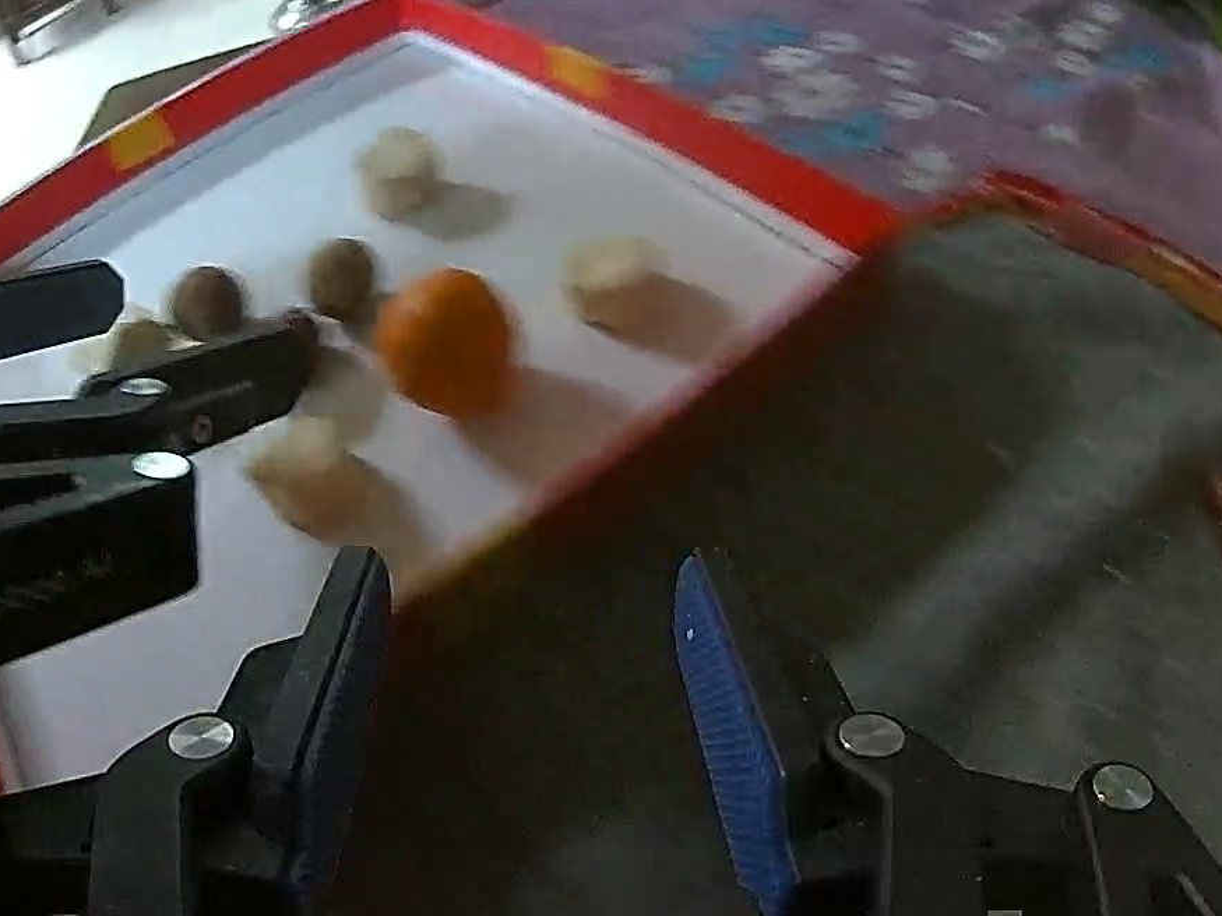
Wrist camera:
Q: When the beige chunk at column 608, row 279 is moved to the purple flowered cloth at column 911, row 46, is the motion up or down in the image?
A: Up.
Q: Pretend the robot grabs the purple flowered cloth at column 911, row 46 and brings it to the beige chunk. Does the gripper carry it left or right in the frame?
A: Left.
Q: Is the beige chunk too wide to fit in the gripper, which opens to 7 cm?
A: No.
